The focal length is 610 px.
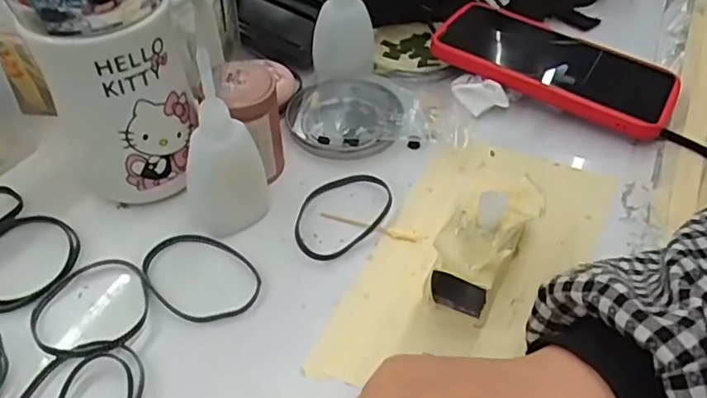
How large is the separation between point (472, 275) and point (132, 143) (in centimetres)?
19.4

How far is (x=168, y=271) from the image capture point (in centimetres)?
33.2

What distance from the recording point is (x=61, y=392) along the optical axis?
0.28 meters

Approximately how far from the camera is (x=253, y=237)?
352mm

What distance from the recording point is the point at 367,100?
0.44 metres

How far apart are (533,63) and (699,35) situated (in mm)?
259

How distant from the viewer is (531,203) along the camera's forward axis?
0.33 m

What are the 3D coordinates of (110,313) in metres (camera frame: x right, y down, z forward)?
(-0.125, 0.059, 0.315)

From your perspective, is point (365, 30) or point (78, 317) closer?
point (78, 317)

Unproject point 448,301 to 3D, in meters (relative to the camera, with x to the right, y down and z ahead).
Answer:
(0.049, 0.053, 0.317)

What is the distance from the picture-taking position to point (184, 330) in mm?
309

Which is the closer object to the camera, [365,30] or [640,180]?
[640,180]

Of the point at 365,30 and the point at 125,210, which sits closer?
the point at 125,210

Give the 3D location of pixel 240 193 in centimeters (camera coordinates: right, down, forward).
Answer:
(-6.4, -0.3, 35.0)

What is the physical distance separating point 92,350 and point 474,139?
0.849 ft

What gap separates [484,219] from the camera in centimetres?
31.1

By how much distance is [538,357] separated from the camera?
0.23 m

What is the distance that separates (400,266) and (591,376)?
0.14m

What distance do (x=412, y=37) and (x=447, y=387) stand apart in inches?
13.84

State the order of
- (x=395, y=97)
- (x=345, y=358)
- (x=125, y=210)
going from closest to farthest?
(x=345, y=358) → (x=125, y=210) → (x=395, y=97)

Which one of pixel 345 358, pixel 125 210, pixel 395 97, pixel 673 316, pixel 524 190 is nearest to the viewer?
pixel 673 316

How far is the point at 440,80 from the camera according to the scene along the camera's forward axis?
0.45 m

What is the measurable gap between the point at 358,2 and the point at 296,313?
22.7 cm
